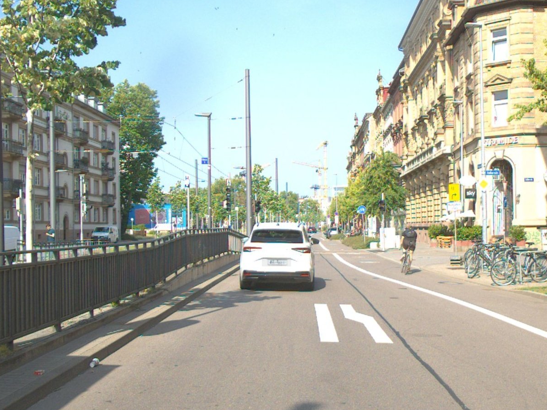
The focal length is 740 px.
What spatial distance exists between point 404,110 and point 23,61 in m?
68.2

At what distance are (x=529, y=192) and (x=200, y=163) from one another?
74.9 ft

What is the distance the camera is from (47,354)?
26.2 ft

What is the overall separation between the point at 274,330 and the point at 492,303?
635 centimetres

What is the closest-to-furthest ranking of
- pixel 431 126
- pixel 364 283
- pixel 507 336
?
pixel 507 336 < pixel 364 283 < pixel 431 126

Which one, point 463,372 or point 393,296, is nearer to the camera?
point 463,372

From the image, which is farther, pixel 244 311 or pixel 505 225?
pixel 505 225

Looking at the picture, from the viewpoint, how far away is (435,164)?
5649cm

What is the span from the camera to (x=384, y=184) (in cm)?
5628

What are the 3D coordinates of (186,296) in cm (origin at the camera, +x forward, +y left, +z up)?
(1473, 174, -174)

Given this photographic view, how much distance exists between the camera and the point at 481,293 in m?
17.8

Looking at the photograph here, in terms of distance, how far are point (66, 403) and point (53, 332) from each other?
2.54m

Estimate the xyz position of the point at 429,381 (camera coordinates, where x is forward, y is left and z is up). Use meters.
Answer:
(7.39, -1.59, -1.72)

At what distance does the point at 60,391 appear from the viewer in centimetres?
678

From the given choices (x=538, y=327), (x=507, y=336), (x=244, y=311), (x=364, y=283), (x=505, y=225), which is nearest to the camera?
(x=507, y=336)

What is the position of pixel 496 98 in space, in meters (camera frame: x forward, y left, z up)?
(44.87, -13.66, 6.22)

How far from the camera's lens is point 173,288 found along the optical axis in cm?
1573

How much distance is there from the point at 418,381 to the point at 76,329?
430 cm

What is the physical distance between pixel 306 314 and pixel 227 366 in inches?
191

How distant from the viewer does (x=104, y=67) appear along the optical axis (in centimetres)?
1019

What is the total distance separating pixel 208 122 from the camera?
24775 mm

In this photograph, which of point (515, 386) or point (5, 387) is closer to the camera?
point (5, 387)

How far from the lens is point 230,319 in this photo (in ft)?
40.0
